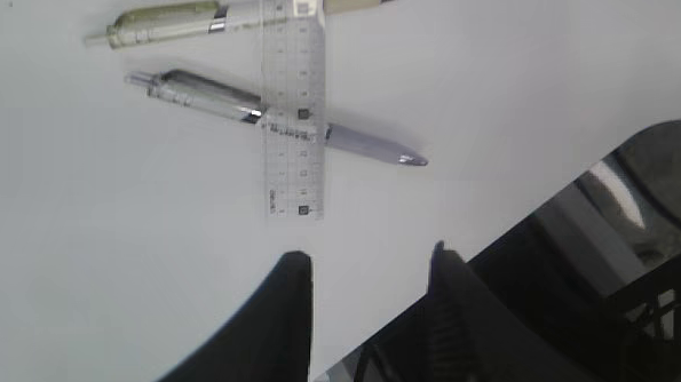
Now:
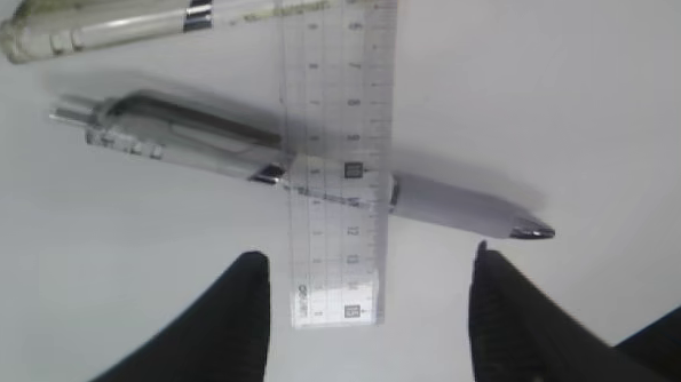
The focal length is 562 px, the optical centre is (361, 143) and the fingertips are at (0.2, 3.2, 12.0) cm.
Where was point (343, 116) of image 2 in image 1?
[297, 80]
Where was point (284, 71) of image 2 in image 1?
[263, 55]
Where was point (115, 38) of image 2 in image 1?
[171, 35]
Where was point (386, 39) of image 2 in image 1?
[320, 38]
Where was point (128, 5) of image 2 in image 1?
[179, 18]
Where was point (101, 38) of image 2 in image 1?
[163, 35]
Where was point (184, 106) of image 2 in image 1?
[204, 77]
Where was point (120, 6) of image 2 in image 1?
[174, 18]
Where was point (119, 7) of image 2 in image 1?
[174, 19]
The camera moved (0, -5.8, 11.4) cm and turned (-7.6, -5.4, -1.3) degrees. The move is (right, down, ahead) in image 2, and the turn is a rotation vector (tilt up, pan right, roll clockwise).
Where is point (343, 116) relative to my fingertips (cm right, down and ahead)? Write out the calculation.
Same point in image 1: (297, 80)
Lens distortion: small
With the camera's turn undone = (297, 80) rotated by (7.6, 5.4, 1.3) degrees = (352, 3)
Shift in y = 3 − 116 = -113 px
Pixels from centre = 3 − 143 = -140 px
Depth = (focal length × move down − pixels from centre × move ahead) ÷ shift = (562 × (-5.8) − (-140) × 11.4) ÷ (-113) = (-3259.6 − (-1596)) ÷ (-113) = -1663.6 ÷ (-113) = 14.7 cm
Right of the camera = (x − centre x) × depth ÷ focal length = (343 − 361) × 14.7 ÷ 562 = -0.5 cm
Down from the camera = (y − centre y) × depth ÷ focal length = (116 − 143) × 14.7 ÷ 562 = -0.7 cm
From the fingertips = (right, down, depth) − fingertips = (-0.5, -0.7, 14.7) − (0.2, 3.2, 12.0) = (-0.7, -3.9, 2.7) cm
Would the fingertips close on that exact spot? no
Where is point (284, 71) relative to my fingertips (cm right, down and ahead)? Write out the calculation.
Same point in image 1: (263, 55)
Lens distortion: small
With the camera's turn undone = (263, 55) rotated by (7.6, 5.4, 1.3) degrees = (318, -24)
Shift in y = -24 − 71 = -95 px
Pixels from centre = -24 − 143 = -167 px
Depth = (focal length × move down − pixels from centre × move ahead) ÷ shift = (562 × (-5.8) − (-167) × 11.4) ÷ (-95) = (-3259.6 − (-1903.8)) ÷ (-95) = -1355.8 ÷ (-95) = 14.3 cm
Right of the camera = (x − centre x) × depth ÷ focal length = (284 − 361) × 14.3 ÷ 562 = -2.0 cm
Down from the camera = (y − centre y) × depth ÷ focal length = (71 − 143) × 14.3 ÷ 562 = -1.8 cm
From the fingertips = (right, down, depth) − fingertips = (-2.0, -1.8, 14.3) − (0.2, 3.2, 12.0) = (-2.2, -5.0, 2.3) cm
Would the fingertips close on that exact spot? no
